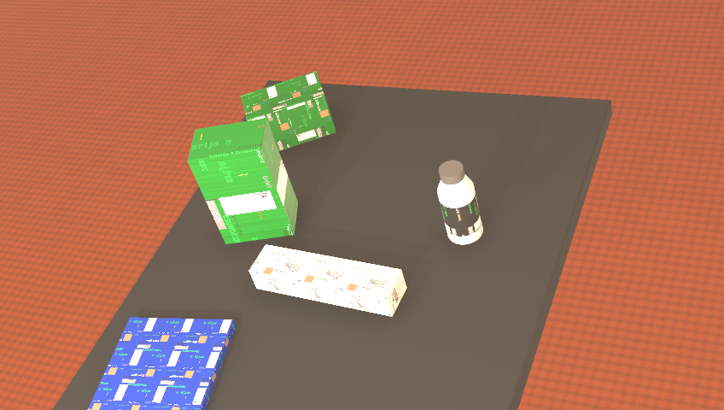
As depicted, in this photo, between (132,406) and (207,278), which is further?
(207,278)

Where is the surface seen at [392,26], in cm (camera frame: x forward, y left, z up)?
(289.8, -8.5, 49.9)

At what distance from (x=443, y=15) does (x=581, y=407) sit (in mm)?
1345

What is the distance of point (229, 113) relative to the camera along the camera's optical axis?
2.780 meters

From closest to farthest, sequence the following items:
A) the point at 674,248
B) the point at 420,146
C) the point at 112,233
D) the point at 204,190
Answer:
the point at 204,190
the point at 420,146
the point at 674,248
the point at 112,233

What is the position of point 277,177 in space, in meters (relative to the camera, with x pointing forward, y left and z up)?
(1.354, 0.110, 0.036)

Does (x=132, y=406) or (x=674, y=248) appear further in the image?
(x=674, y=248)

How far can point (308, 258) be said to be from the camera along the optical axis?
4.287ft

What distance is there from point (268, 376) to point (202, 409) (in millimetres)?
85

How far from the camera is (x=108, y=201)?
2.629 meters

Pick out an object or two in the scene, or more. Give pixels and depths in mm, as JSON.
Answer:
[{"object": "bottle", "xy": [458, 204], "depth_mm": 1264}]

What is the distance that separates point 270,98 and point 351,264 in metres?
0.343

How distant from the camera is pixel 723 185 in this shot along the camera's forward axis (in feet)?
7.177

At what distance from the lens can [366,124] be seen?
153.1cm

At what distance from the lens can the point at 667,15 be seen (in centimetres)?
264.6

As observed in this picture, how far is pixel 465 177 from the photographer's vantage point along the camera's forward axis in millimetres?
1263

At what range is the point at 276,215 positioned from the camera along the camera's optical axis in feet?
4.500

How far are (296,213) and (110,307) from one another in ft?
3.501
